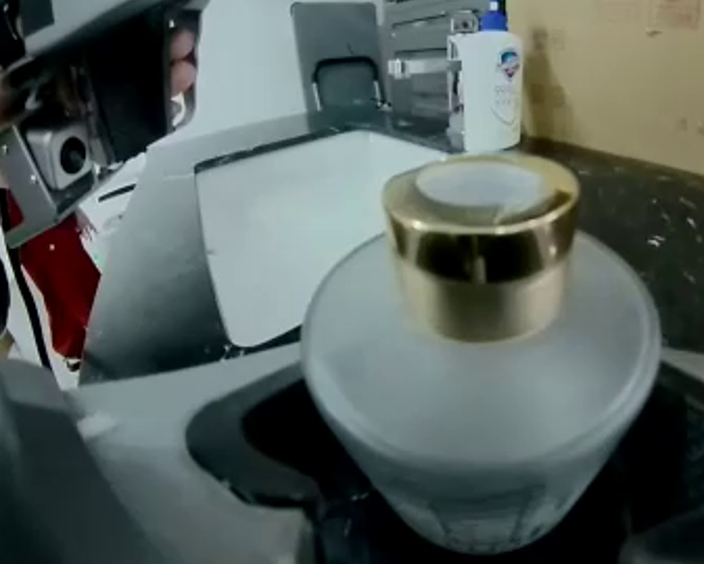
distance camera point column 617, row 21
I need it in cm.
16.3 centimetres
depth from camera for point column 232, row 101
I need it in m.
1.963 metres
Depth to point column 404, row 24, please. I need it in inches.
31.6 inches
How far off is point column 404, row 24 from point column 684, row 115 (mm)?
951 millimetres
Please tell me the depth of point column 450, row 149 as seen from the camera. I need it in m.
0.387 metres
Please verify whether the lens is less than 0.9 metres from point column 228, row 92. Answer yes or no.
No
